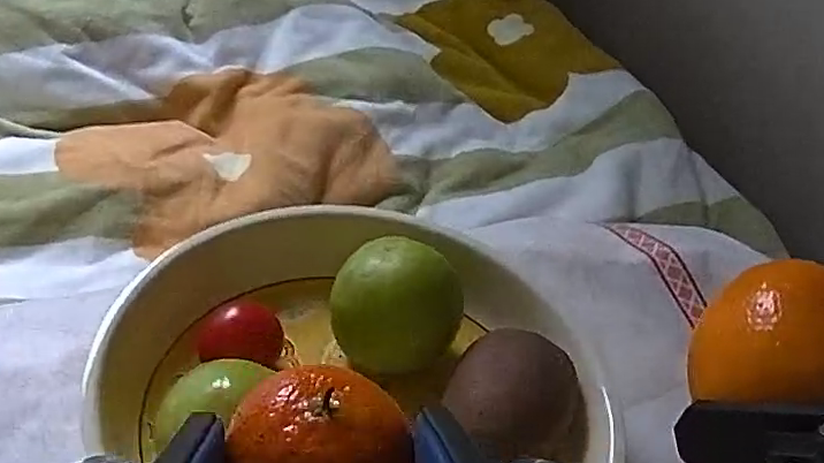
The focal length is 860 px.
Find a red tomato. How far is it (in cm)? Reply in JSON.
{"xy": [242, 329], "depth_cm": 32.5}
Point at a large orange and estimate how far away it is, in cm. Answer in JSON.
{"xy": [792, 334], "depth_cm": 16.7}
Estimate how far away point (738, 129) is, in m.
0.969
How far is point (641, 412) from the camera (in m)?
0.350
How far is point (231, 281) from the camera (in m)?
0.360
